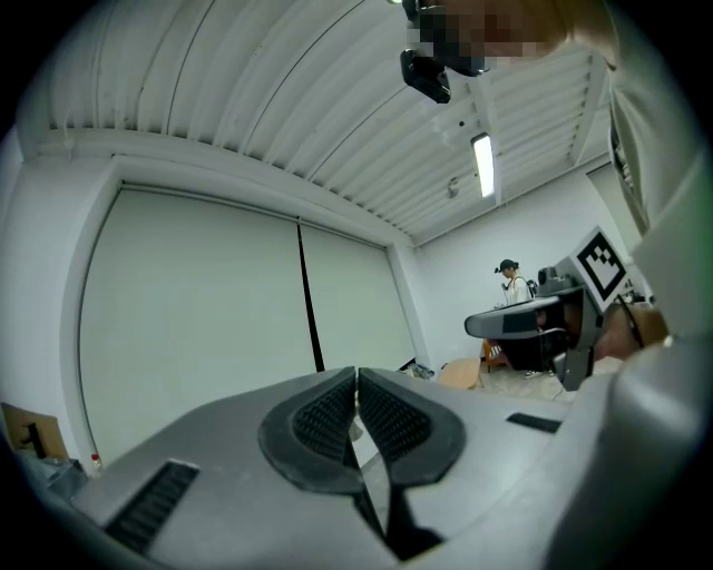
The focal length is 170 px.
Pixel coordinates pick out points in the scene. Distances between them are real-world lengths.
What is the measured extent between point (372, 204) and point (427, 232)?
165.3 centimetres

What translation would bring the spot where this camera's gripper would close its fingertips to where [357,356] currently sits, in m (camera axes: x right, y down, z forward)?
(0.001, 0.711, 1.582)

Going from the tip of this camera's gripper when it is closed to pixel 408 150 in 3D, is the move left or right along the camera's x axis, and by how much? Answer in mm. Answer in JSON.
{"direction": "right", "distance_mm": 578}

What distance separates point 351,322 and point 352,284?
483 mm

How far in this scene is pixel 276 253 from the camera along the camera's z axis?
57.93 inches

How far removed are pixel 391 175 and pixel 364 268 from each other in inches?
51.36

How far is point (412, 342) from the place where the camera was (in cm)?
261.3

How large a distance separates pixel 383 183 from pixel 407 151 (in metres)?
0.502

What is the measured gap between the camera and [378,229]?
261.8 cm

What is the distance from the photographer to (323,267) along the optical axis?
1.821m

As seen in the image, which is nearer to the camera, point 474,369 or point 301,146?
point 301,146

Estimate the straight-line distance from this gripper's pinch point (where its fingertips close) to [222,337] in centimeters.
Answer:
126.1

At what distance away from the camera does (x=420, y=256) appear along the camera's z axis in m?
3.543

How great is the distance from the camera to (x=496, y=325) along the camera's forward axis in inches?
5.68

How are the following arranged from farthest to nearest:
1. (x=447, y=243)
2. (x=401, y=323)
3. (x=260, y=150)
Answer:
(x=447, y=243) → (x=401, y=323) → (x=260, y=150)

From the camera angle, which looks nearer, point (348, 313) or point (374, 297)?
point (348, 313)

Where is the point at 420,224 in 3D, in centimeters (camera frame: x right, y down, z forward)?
(131.1, -123.3, 319.3)

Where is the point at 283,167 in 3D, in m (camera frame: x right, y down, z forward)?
(-0.742, -1.200, 1.435)

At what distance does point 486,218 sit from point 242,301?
407.9 cm

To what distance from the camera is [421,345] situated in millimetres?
2530

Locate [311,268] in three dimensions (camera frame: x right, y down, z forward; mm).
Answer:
(-461, -163, 1691)

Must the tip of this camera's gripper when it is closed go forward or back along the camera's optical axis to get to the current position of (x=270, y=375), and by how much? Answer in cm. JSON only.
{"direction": "forward", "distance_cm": 95.7}

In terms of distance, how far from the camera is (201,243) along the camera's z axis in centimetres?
99.0

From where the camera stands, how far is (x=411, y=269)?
10.115 ft

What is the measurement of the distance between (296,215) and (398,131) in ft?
4.563

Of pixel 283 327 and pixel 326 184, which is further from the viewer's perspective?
pixel 326 184

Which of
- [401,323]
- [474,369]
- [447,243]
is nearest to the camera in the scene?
[474,369]
